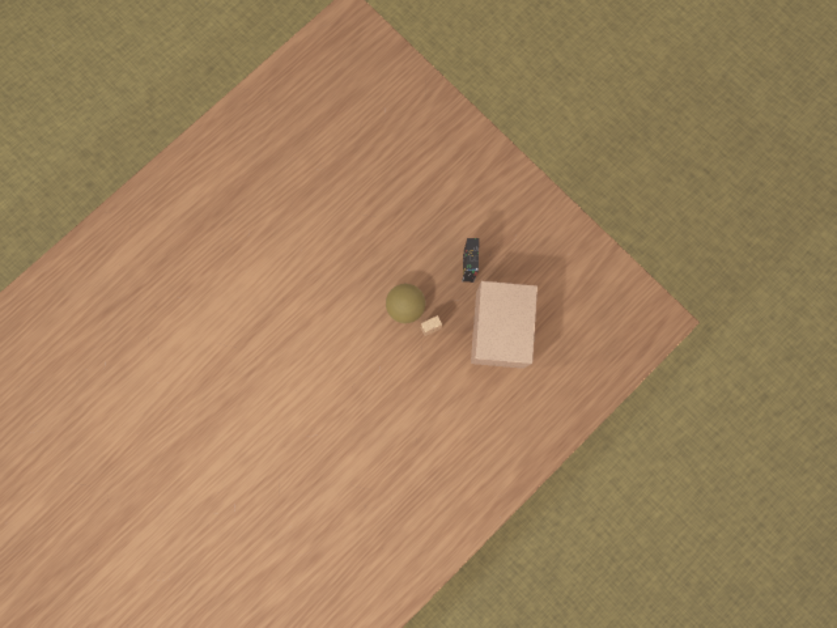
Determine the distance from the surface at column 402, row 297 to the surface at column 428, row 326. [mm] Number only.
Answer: 54
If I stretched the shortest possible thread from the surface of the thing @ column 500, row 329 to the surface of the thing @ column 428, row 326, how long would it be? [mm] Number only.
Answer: 47
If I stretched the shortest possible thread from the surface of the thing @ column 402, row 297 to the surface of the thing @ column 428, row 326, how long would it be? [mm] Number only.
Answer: 10
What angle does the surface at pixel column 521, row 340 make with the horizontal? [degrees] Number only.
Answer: 0
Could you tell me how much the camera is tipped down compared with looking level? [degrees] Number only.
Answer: 81
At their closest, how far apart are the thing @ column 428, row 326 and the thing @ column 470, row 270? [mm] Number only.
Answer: 68
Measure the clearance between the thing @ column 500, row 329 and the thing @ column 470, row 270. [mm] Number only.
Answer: 15
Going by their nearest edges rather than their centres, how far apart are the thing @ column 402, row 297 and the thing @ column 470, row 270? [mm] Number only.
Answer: 62
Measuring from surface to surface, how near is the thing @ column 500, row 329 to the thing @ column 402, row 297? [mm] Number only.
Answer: 72
